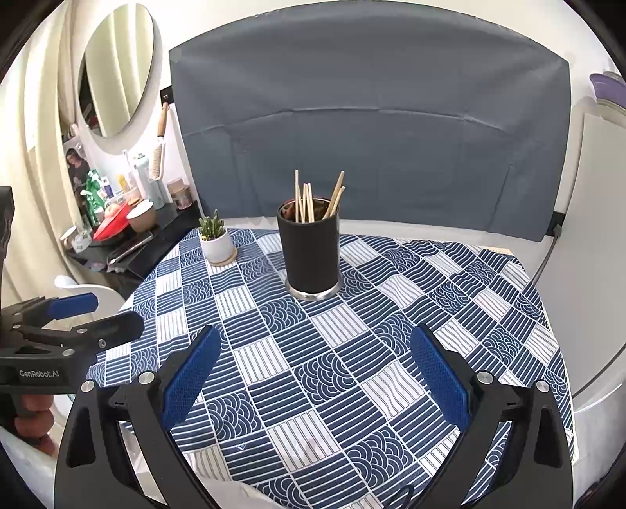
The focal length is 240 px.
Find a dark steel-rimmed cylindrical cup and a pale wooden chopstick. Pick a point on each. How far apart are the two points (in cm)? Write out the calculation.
Dark steel-rimmed cylindrical cup: pixel (309, 244), depth ≈ 38.6 cm
Pale wooden chopstick: pixel (340, 181), depth ≈ 39.0 cm
Gap in the image plane ≈ 12.0 cm
Depth gap = 39.0 − 38.6 = 0.4 cm
Distance = √(gap in the image plane² + depth gap²) = √(12.0² + 0.4²) = 12.0 cm
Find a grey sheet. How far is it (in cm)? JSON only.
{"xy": [442, 114], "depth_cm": 42.7}
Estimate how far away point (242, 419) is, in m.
0.275
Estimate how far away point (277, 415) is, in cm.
28.2
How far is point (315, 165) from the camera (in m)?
0.590
